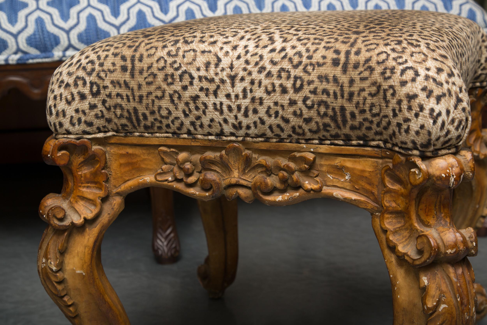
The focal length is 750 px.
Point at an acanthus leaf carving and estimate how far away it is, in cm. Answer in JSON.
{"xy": [239, 171], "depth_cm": 93.7}
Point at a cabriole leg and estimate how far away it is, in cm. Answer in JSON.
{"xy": [219, 244], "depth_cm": 135.7}
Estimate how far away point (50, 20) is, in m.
1.41
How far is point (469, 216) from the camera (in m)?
1.26
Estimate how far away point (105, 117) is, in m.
0.96
